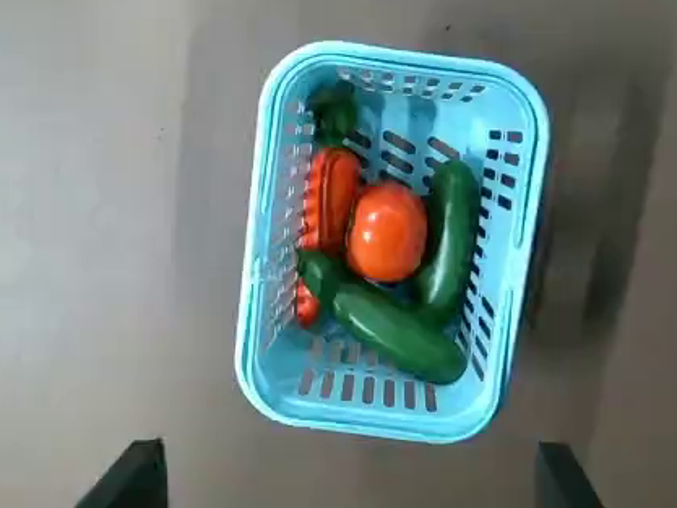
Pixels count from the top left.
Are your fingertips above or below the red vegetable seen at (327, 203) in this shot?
Below.
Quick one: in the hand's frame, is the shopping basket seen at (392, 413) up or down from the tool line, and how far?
119 mm down.
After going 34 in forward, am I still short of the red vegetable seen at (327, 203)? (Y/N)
N.
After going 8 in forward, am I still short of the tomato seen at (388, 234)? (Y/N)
Y.
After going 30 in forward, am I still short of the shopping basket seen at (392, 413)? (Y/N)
N.
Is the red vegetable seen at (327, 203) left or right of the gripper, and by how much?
47 mm to the left.
